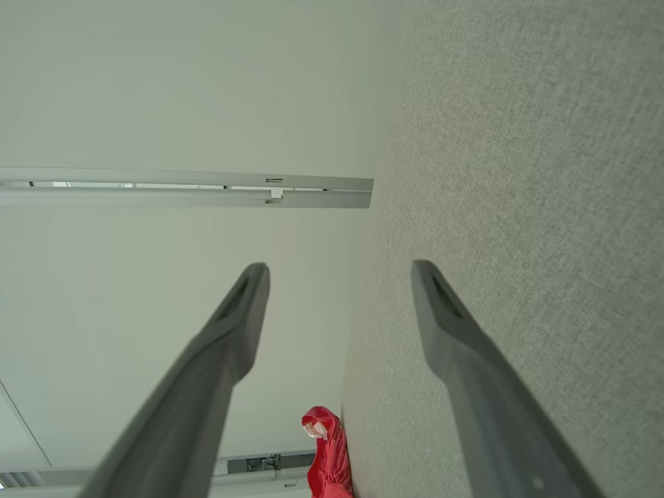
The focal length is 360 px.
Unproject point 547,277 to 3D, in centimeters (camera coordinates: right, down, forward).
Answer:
(9.3, 1.3, 15.5)

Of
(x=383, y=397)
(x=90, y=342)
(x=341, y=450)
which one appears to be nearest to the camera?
(x=383, y=397)

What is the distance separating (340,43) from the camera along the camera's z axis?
649 millimetres

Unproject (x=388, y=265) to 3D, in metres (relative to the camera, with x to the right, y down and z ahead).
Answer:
(0.055, 0.016, 0.345)

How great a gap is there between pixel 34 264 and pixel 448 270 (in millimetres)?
935

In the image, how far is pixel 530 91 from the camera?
0.532 ft

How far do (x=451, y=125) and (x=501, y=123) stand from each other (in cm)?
5.2

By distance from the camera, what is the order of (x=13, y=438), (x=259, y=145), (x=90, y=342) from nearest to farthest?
(x=259, y=145), (x=90, y=342), (x=13, y=438)

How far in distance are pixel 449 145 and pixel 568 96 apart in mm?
93

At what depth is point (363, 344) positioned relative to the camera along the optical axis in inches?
17.58

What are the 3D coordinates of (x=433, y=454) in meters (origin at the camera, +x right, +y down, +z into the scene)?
(0.073, 0.146, 0.256)

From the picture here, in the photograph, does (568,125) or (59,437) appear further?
(59,437)

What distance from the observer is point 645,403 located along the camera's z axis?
11.8 centimetres

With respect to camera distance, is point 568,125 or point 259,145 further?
point 259,145

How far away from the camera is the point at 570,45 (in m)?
0.141

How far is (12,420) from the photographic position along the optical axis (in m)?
1.008

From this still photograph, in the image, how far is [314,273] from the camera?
0.924 metres

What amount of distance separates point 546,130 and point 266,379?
1105 millimetres

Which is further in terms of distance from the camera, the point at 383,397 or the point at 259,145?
the point at 259,145

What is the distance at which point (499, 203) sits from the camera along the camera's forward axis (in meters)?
0.185

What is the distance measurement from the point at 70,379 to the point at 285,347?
609 millimetres

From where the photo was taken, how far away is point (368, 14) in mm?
630

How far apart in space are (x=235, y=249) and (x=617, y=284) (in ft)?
2.611
